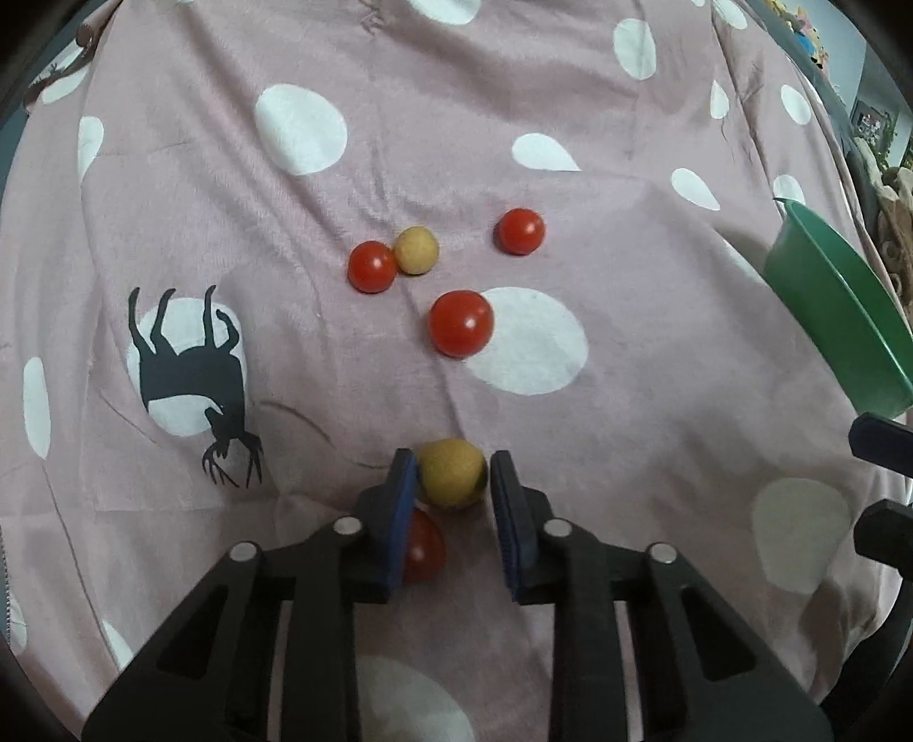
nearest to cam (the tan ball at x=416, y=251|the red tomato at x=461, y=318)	the red tomato
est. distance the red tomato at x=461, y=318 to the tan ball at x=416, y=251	5.9 cm
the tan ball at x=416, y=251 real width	2.5 cm
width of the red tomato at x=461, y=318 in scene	2.9 cm
